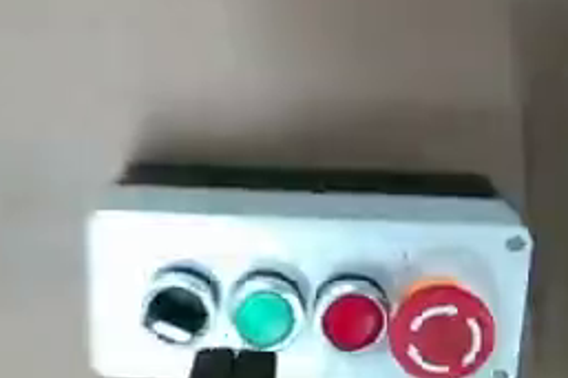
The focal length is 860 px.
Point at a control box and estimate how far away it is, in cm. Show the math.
Pixel: (129, 337)
Edge pixels: (87, 266), (528, 287)
Size in the image = √((528 - 87)² + (287 - 266)²) = 441 px
Physical size ≈ 17.2 cm
Distance from the camera = focal length × physical size / size in the image = 860 × 17.2 / 441 = 33.5 cm
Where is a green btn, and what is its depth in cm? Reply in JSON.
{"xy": [264, 319], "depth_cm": 32.6}
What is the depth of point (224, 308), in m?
0.331
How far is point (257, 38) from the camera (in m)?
0.377
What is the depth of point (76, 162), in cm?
39.2
